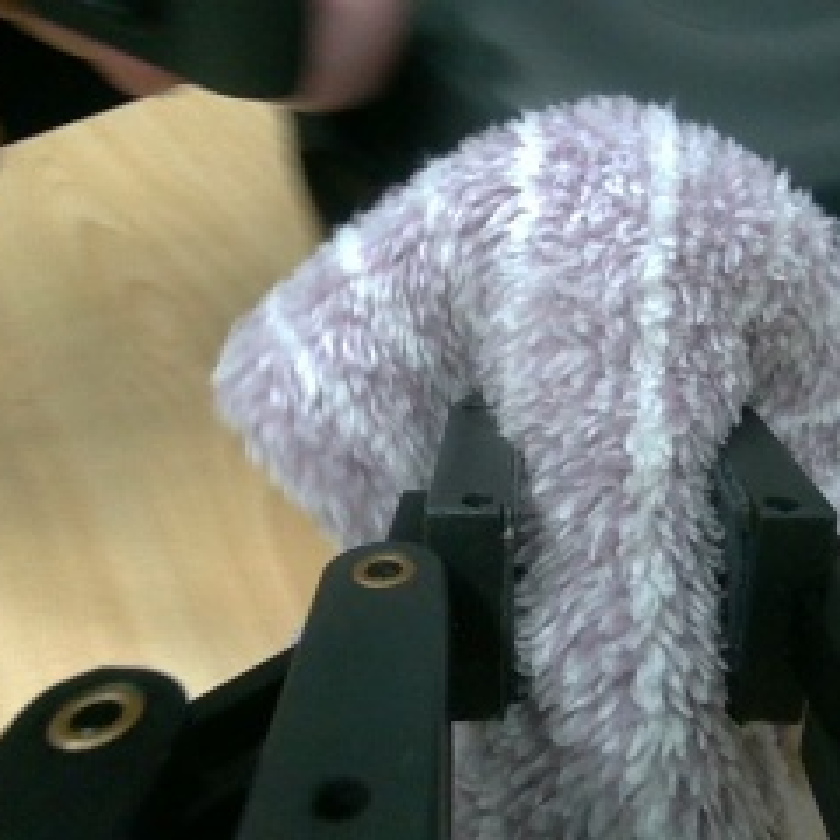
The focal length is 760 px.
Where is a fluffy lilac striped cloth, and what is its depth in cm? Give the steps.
Position in the image: (621, 351)
Edge pixels: (442, 157), (779, 767)
Apparent size = sqrt((779 - 442)**2 + (767 - 157)**2) = 697 px
True size ~ 8.3 cm
Depth = focal length * true size / apparent size = 760 * 8.3 / 697 = 9.1 cm
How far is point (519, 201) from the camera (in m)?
0.09
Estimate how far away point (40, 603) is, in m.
0.20
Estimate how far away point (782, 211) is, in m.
0.09
